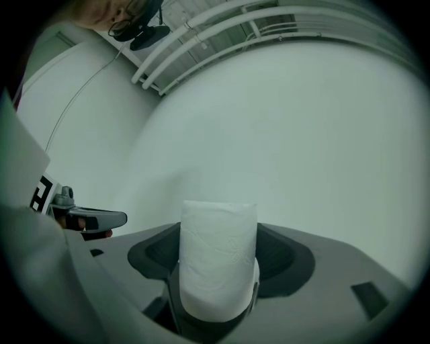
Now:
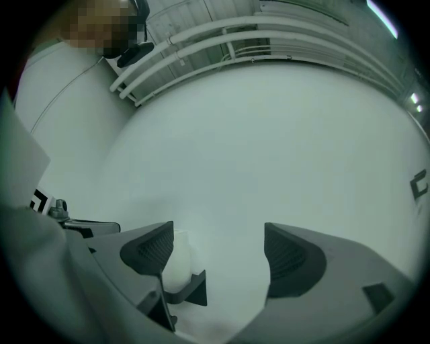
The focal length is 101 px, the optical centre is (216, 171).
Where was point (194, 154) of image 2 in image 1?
[236, 127]
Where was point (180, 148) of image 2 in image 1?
[215, 123]
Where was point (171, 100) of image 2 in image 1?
[197, 83]
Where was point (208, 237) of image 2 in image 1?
hidden
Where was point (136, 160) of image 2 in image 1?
[162, 143]
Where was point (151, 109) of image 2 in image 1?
[175, 95]
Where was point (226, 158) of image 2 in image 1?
[281, 129]
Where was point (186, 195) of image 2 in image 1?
[230, 177]
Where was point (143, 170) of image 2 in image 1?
[171, 152]
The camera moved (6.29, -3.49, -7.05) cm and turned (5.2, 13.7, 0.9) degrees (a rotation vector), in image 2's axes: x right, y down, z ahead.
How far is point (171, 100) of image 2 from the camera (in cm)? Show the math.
Match in image 1: (197, 83)
Lens distortion: too large to triangulate
Depth by eye ≈ 76.4 cm
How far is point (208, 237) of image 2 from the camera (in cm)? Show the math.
Match in image 1: hidden, so can't triangulate
Depth by eye ≈ 20.7 cm
